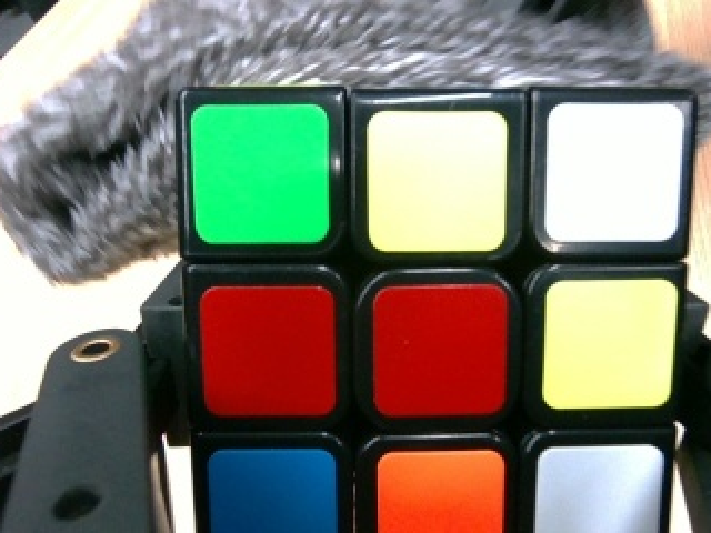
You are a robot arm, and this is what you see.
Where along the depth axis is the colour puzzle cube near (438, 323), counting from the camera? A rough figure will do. 7 centimetres
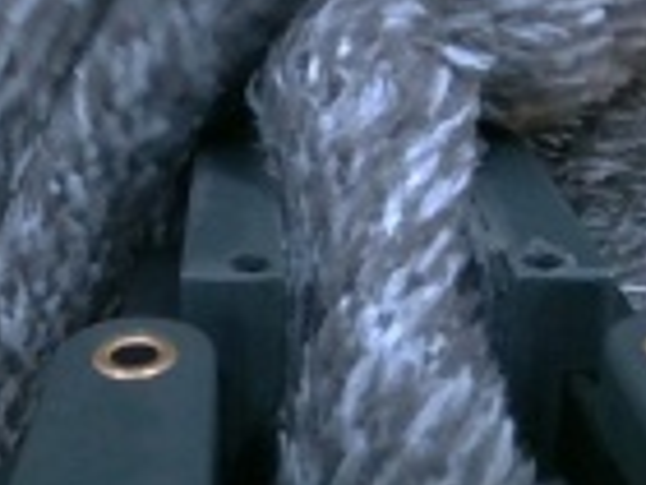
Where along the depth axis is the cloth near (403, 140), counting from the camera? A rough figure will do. 8 centimetres
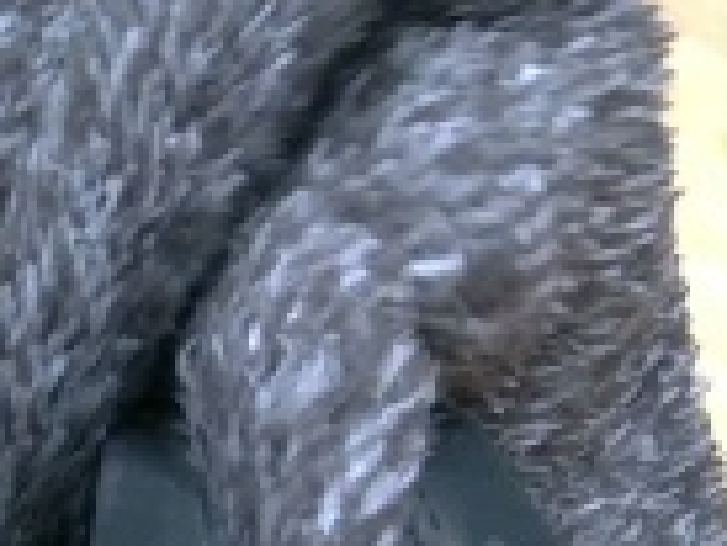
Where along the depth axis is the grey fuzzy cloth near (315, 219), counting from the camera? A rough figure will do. 9 centimetres
